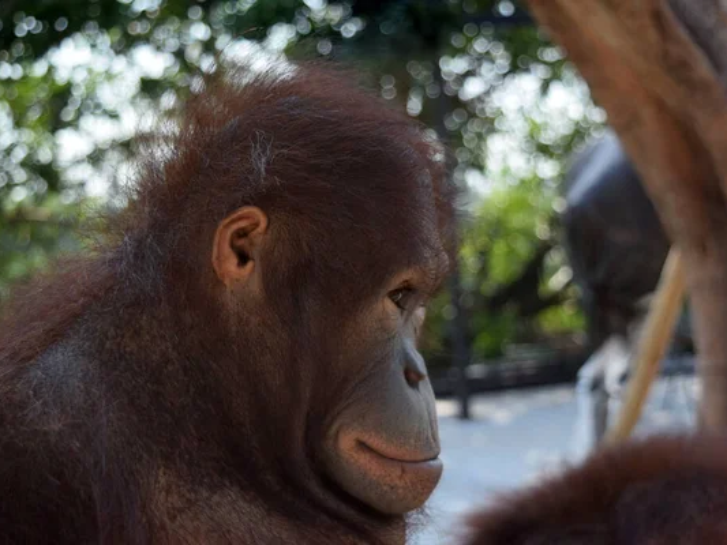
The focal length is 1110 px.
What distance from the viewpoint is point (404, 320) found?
177 centimetres

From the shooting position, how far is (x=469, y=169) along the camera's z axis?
1001cm

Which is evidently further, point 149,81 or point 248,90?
point 149,81

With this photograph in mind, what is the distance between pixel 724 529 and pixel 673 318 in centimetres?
184

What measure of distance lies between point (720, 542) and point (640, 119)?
1.38 metres

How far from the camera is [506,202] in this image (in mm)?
13639

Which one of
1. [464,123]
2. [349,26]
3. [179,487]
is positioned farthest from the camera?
[464,123]

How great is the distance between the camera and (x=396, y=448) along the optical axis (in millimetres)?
1610

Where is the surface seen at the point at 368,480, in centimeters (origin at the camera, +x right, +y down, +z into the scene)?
(1, 30, 162)

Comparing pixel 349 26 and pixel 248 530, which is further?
pixel 349 26

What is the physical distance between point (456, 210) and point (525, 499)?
30.0 inches

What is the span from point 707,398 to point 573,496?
1.19m

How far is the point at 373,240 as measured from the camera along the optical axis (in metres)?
1.71

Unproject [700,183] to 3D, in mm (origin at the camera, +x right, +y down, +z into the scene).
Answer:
(970, -257, 3186)

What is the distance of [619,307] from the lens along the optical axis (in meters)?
6.87

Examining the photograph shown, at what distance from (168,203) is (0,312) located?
427 mm

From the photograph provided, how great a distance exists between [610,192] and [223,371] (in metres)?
4.42

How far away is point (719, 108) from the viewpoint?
283 cm

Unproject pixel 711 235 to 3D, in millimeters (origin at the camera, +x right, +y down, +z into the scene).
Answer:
(1020, -110, 3246)

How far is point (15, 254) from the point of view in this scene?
25.0ft

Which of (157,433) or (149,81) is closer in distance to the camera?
(157,433)

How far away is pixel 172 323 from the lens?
1641 mm

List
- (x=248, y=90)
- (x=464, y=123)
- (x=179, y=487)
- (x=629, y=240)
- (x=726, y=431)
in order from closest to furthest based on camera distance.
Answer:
1. (x=179, y=487)
2. (x=248, y=90)
3. (x=726, y=431)
4. (x=629, y=240)
5. (x=464, y=123)
